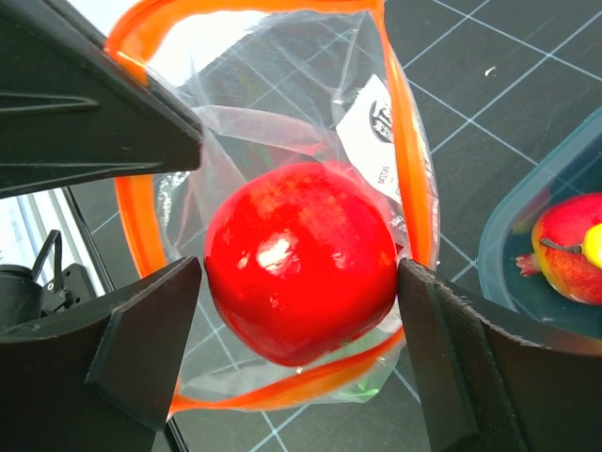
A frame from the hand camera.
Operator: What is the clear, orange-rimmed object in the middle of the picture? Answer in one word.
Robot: Bag
Operator: Estimate depth: the spot at <358, 255>. Report lengths in mm. No need to be exact. Say it as you would aloud.
Robot: one hundred twenty-one millimetres
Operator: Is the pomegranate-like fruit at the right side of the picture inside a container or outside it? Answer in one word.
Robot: Inside
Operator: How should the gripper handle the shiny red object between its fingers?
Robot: Hold it gently but securely around its sides so that it doesn't slip or get squashed.
Operator: What is the depth value of the red apple seen at <299, 259> (mm)? No need to be exact. Say it as you would aloud.
Robot: one hundred seventeen millimetres
